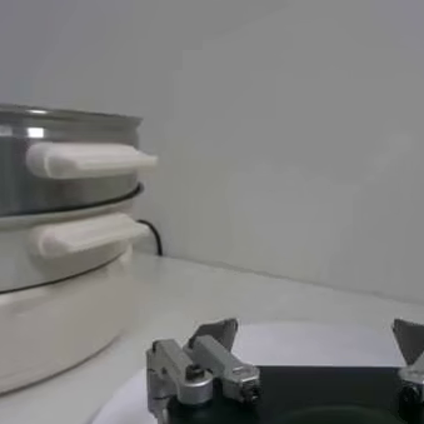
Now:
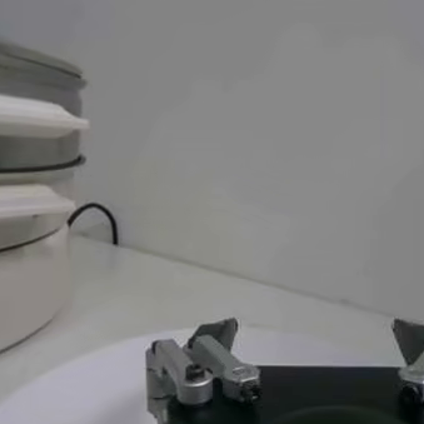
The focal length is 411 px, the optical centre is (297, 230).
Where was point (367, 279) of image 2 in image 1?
[394, 271]
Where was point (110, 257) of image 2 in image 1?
[155, 267]
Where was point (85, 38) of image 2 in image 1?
[121, 70]
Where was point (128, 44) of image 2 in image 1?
[160, 73]
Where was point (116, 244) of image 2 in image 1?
[161, 254]
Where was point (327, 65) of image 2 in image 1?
[344, 79]
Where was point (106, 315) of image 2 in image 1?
[170, 319]
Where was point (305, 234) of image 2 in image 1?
[335, 234]
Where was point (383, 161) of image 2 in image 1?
[402, 163]
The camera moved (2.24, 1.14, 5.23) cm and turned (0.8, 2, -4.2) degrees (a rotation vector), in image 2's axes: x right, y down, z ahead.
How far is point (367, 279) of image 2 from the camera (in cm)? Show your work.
Match in image 1: (394, 271)
Lens distortion: small
Corrected for the turn = (394, 271) rotated by (-0.8, -2, 4.2) degrees = (376, 283)
Shift in x = 376 − 367 = 9 px, too small to triangulate
Depth by eye ≈ 53.3 cm
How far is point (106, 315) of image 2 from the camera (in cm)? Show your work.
Match in image 1: (170, 319)
Lens distortion: small
Corrected for the turn = (170, 319) rotated by (-0.8, -2, 4.2) degrees = (147, 316)
Shift in x = 147 − 106 = 41 px
Pixels from centre = 147 − 297 = -150 px
Depth = (focal length × move right − pixels from centre × move ahead) / shift = (411 × 2.24 − (-150) × 5.23) / 41 = (920.64 − (-784.5)) / 41 = 1705.14 / 41 = 41.6 cm
